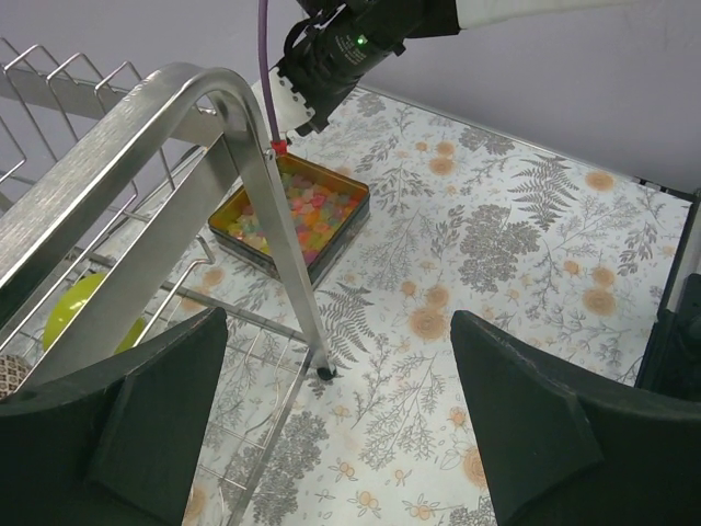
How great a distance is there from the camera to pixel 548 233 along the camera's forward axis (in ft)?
1.98

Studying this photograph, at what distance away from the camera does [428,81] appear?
775mm

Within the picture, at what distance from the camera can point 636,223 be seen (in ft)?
1.98

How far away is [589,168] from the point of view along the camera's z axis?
2.183 ft

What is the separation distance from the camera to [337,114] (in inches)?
30.66

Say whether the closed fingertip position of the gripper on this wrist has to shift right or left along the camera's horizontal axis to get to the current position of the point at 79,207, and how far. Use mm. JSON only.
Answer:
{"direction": "left", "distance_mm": 76}

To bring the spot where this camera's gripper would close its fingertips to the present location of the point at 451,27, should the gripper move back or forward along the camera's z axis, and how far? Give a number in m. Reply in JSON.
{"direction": "forward", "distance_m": 0.180}

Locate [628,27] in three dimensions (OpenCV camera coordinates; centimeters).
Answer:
(37.3, -31.2, 55.4)

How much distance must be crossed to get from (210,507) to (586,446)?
47.4 centimetres

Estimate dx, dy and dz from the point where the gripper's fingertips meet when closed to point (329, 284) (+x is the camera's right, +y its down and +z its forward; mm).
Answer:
(-16, 6, 436)

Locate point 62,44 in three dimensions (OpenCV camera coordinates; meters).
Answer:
(-0.346, -0.276, 0.526)

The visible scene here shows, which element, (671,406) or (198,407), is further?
(198,407)

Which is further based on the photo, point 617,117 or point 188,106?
point 617,117

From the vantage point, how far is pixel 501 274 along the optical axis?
0.57 m

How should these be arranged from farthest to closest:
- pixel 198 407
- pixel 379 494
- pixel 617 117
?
pixel 617 117
pixel 379 494
pixel 198 407

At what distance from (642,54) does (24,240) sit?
718mm

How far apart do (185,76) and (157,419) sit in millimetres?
124

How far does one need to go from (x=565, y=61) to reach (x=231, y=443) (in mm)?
689

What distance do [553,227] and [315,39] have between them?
0.42 metres

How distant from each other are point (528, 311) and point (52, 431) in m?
0.56

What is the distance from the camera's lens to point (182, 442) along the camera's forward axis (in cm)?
11.1

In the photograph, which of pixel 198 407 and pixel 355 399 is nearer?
pixel 198 407

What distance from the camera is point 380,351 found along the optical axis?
20.80 inches

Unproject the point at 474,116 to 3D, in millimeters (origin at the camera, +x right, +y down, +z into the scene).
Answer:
(240, -271, 772)

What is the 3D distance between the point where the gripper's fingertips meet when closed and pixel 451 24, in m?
0.28

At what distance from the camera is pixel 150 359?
3.78 inches

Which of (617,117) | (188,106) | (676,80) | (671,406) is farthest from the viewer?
(617,117)
